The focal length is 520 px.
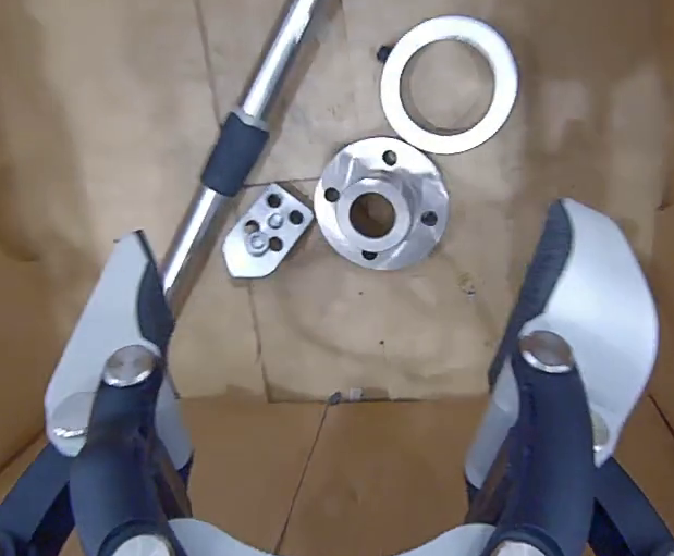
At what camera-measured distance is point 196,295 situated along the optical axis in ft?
0.84

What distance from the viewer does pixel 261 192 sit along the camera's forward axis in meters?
0.23

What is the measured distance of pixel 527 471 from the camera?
0.07m

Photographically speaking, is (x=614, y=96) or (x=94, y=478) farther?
(x=614, y=96)

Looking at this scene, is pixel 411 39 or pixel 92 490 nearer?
pixel 92 490

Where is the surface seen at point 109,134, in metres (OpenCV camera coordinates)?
(-0.107, -0.066, 0.236)

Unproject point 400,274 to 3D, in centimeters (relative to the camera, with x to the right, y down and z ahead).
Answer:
(2.5, -0.1, 23.6)

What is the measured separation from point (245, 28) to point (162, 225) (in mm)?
98

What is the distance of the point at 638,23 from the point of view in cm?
18.0

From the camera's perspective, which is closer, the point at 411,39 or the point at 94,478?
the point at 94,478

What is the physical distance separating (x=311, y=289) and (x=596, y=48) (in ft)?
0.52

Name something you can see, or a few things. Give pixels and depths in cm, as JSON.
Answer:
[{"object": "flange", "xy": [380, 202], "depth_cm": 22.1}, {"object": "steel rod", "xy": [294, 31], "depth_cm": 19.4}]

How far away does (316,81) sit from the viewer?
0.697 ft

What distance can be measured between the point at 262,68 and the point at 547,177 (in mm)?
124

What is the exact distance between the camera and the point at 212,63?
21.5 centimetres

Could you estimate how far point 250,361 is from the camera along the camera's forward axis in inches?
10.38

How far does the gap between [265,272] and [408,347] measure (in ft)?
0.25

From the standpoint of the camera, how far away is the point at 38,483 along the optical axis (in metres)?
0.09
